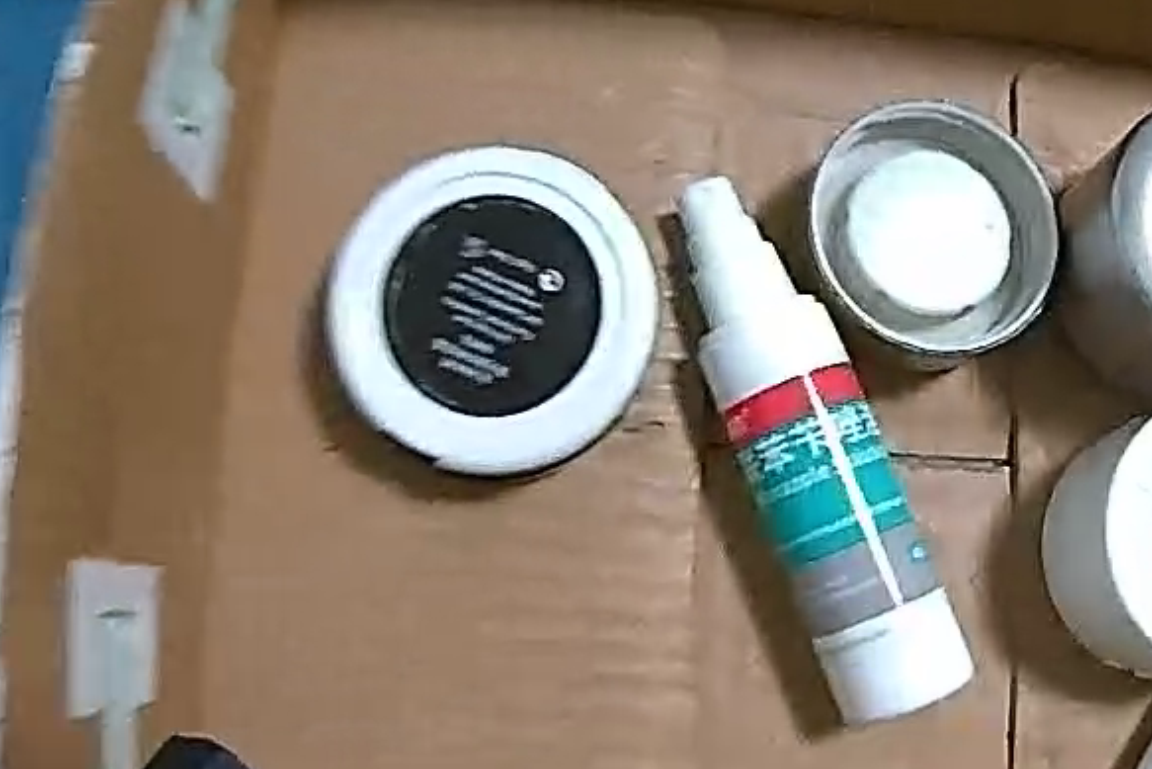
Seen through the front of a slide of this image, which side holds the open metal tin at (x=933, y=236), left or right? right
Which side should I shove the open metal tin at (x=933, y=236) from, right or left, so it slides out of the frame across the closer side edge? left
